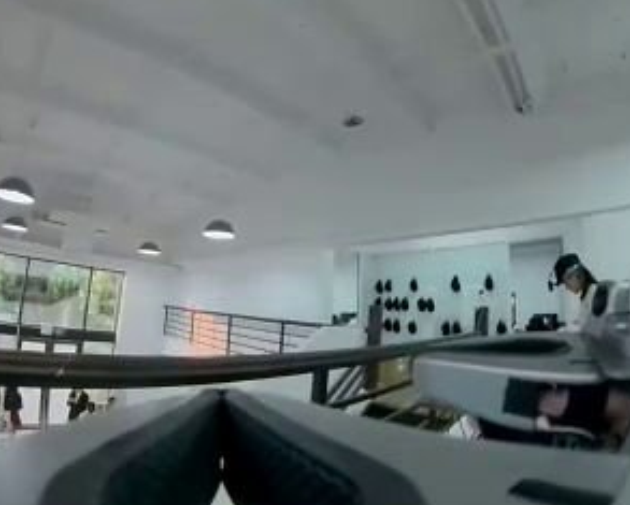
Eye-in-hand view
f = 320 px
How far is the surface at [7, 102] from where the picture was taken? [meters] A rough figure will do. ~2.62 meters.
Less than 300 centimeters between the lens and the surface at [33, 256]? No.
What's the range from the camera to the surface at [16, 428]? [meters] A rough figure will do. ~4.17 meters.
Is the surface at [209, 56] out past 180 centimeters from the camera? Yes.
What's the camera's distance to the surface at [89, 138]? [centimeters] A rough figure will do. ~378 centimeters.
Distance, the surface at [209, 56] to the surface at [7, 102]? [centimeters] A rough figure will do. ~280 centimeters.
